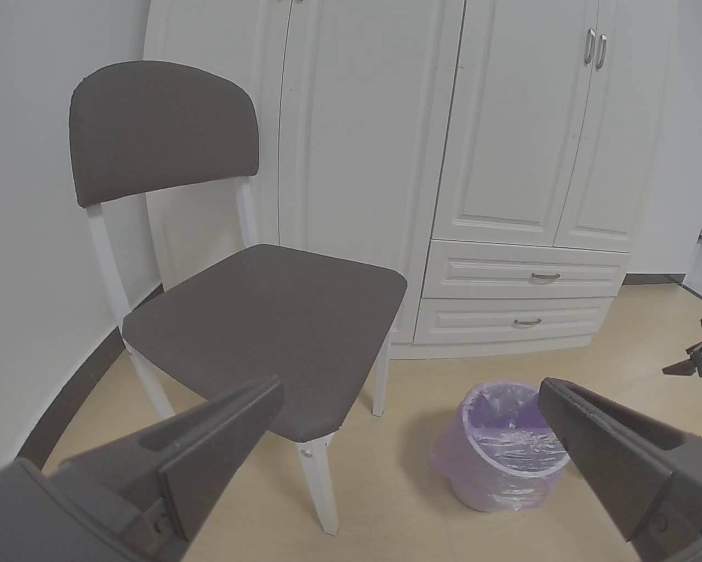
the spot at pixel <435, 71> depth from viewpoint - 52.1 cm
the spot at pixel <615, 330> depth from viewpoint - 100.9 cm
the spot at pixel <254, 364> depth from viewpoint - 34.0 cm
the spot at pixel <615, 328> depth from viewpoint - 102.2 cm
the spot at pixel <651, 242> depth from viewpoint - 124.1 cm
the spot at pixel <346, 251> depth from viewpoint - 75.9 cm
